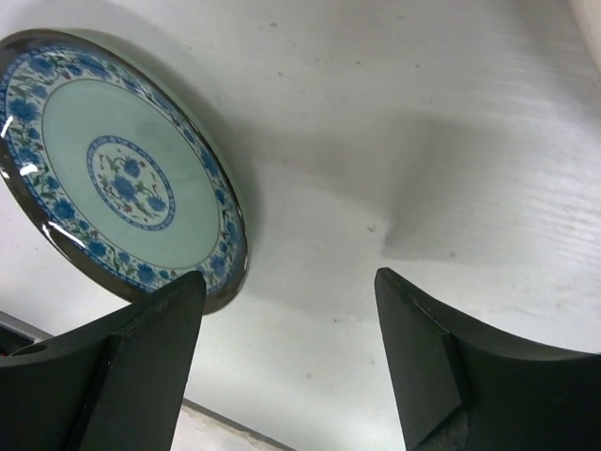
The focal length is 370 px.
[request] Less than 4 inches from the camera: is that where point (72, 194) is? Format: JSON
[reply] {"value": false}
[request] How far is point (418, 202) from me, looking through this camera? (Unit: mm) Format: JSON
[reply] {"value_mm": 136}
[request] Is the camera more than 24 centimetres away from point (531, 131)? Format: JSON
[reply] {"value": false}
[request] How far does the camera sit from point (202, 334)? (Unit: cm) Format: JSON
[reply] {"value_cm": 25.1}
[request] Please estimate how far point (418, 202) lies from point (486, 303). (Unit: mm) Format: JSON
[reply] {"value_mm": 54}
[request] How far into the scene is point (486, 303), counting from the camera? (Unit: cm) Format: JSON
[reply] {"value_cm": 15.1}
